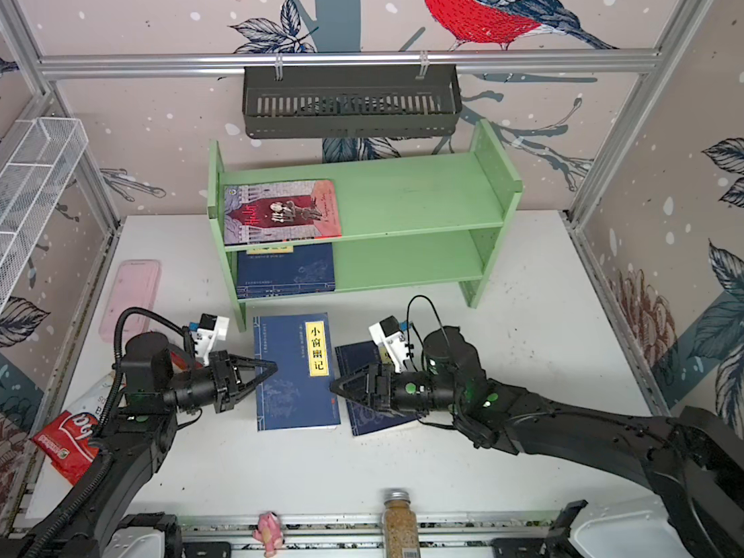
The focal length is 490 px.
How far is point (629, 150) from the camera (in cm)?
107.6
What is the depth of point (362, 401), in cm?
70.7
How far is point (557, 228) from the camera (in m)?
1.22
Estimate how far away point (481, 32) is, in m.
0.93
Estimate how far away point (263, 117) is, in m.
0.94
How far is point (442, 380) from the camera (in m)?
0.66
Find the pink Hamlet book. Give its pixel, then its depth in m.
(257, 212), 0.842 m
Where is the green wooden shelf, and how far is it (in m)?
(421, 218), 0.861 m
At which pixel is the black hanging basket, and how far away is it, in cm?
(319, 101), 107.6 cm
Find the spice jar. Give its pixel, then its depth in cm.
(401, 538), 72.7 cm
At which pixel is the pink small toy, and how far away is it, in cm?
(269, 532), 75.9 cm
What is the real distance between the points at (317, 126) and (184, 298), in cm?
47.4
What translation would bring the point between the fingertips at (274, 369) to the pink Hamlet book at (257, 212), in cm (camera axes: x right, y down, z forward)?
-3.7, -25.6, 7.0
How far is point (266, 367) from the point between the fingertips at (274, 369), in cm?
1.6
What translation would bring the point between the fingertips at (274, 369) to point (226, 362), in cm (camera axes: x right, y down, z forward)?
-6.7, -2.3, -5.2
